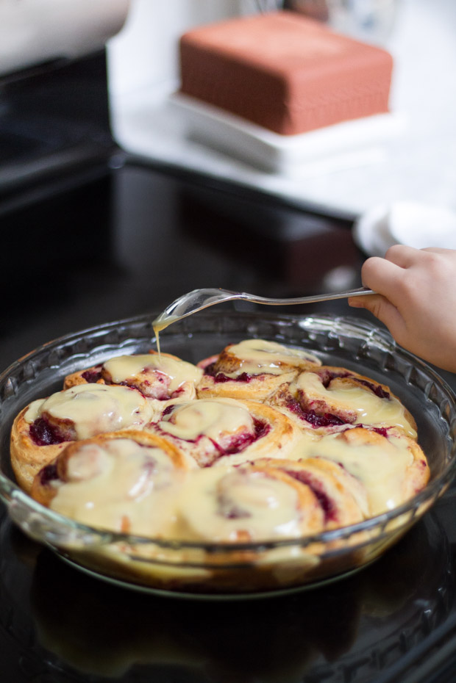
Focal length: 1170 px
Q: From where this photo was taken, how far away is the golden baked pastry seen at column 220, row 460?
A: approx. 59.4cm
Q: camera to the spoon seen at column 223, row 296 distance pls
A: approx. 70.4cm
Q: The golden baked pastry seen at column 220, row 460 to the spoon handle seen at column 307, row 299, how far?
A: approx. 14.6cm
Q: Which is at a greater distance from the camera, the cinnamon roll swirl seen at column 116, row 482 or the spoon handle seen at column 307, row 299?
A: the spoon handle
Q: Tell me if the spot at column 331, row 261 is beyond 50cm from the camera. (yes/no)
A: yes
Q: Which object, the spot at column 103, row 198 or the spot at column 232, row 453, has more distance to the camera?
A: the spot at column 103, row 198
